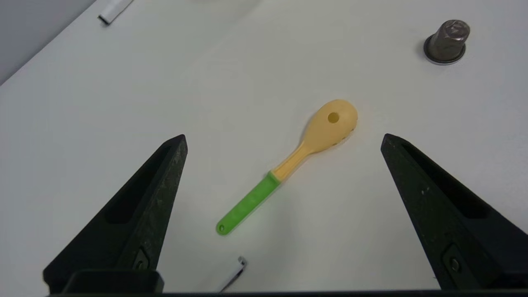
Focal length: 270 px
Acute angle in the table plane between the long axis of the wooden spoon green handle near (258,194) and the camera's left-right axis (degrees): 41
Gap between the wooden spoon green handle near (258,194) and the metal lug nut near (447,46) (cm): 19
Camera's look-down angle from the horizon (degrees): 68
